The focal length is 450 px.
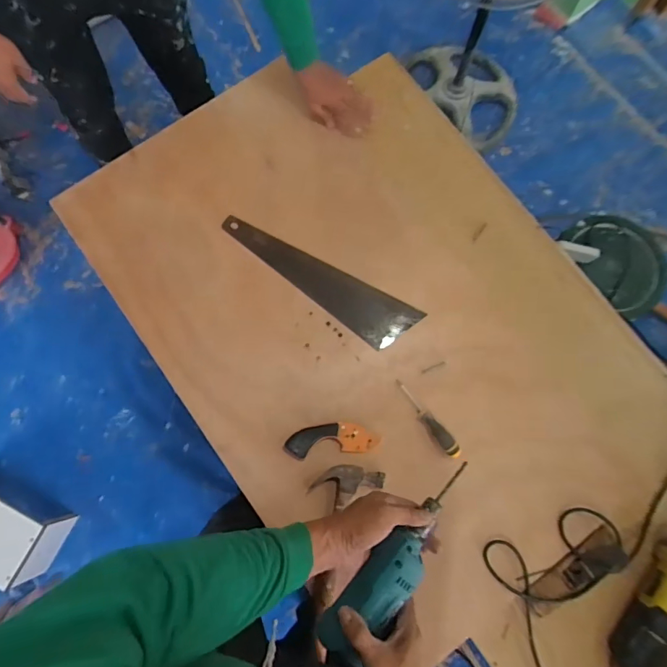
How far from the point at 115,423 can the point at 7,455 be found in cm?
33.2

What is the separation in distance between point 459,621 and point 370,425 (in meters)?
0.36

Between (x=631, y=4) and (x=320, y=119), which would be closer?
(x=320, y=119)

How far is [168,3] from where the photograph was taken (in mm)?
1015

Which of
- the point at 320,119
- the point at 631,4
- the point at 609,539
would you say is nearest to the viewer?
the point at 609,539

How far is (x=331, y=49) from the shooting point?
1.84 meters

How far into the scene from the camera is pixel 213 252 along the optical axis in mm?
900

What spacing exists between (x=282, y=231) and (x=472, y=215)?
387mm

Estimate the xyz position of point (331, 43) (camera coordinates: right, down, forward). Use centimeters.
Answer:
(-0.7, -118.5, 182.9)

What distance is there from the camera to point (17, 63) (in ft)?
2.86

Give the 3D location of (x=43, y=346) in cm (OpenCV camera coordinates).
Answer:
(-98.5, 4.3, 152.0)

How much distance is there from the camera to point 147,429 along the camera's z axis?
147.8 cm

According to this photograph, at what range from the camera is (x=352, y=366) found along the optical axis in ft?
2.80

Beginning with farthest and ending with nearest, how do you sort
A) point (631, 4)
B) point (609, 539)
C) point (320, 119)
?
point (631, 4) → point (320, 119) → point (609, 539)

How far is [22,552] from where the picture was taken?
1221 millimetres

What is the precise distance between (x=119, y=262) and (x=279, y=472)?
51.0 cm

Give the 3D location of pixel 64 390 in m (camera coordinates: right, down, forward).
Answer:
(-0.896, 0.189, 1.490)

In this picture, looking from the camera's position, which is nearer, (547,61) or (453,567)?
(453,567)

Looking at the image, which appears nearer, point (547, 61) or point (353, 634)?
point (353, 634)

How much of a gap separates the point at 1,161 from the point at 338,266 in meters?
1.42

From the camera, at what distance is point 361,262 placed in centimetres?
95.1

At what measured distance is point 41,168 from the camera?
1.68 m

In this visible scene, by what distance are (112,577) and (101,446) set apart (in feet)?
4.22
